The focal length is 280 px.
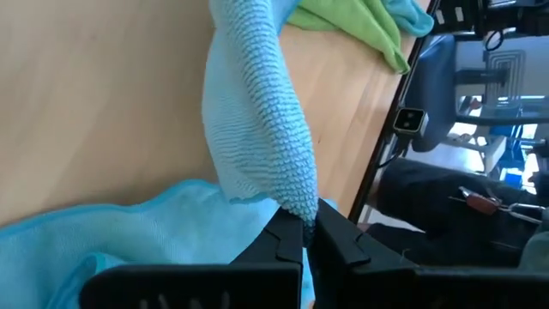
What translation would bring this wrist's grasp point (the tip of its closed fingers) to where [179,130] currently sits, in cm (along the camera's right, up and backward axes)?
(-9.6, 4.3, -13.6)

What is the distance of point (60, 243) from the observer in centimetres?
19.5

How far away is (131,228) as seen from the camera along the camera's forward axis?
0.721 ft

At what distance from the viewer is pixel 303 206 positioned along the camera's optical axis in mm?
86

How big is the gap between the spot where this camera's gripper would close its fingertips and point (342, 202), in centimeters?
35.1

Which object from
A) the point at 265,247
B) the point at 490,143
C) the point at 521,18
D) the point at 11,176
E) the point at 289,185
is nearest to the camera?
the point at 265,247

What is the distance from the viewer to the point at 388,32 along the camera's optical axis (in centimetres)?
42.2

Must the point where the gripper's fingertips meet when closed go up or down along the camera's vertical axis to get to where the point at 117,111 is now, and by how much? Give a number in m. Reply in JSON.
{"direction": "up", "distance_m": 0.054}

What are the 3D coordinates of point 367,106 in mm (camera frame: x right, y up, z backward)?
(146, 82, -447)

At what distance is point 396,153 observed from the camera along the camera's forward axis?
0.480 metres

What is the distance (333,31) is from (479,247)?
85.9cm

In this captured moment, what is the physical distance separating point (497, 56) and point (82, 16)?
1.811m

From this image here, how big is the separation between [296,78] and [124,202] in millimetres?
223

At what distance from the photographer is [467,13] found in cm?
70.4

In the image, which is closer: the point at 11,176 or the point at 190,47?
the point at 11,176

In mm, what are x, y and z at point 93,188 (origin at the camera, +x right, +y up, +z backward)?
(-138, -23, -208)

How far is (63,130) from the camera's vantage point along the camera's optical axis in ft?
0.621

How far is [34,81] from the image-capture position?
0.175 metres

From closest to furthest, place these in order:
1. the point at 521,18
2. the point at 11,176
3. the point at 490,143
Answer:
the point at 11,176
the point at 521,18
the point at 490,143

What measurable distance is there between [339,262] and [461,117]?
189.3 cm

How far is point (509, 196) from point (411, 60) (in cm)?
67.2

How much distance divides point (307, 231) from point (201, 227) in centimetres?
20.7

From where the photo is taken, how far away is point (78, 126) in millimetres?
195

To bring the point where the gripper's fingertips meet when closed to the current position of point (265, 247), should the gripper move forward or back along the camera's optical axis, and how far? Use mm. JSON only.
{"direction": "back", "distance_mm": 47}

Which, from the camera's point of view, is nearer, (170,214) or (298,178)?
(298,178)

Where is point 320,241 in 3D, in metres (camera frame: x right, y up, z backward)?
(0.012, -0.024, -0.079)

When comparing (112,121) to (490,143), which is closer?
(112,121)
